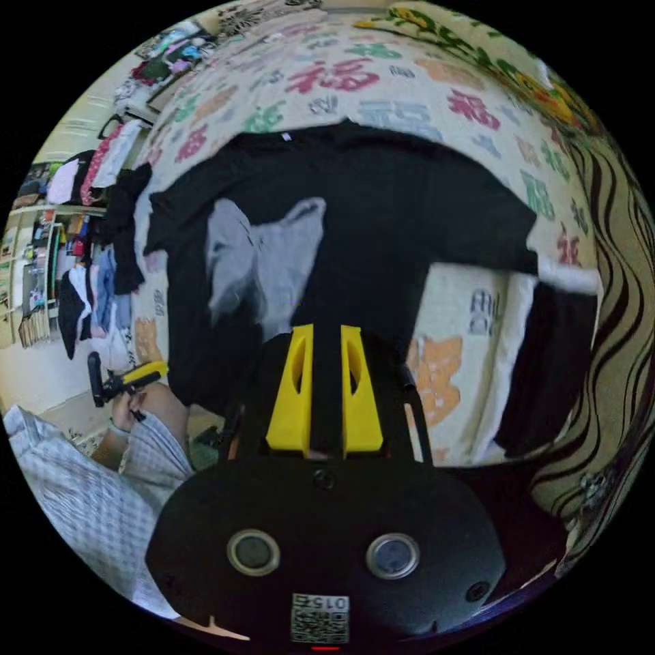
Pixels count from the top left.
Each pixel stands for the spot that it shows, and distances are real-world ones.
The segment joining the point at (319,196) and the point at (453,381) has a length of 13.5 inches.
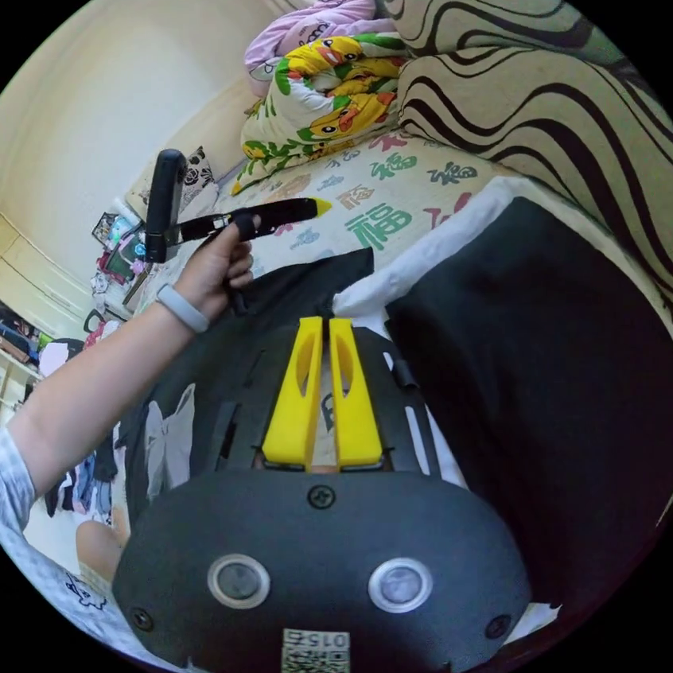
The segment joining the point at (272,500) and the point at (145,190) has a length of 88.5 inches.
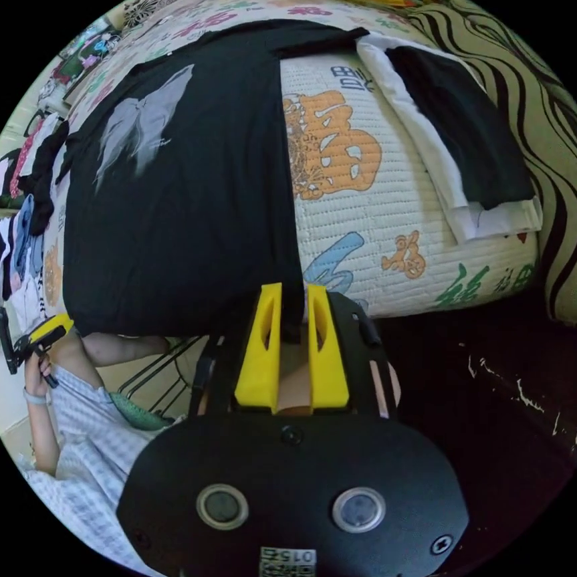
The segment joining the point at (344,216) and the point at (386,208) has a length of 2.0 inches.
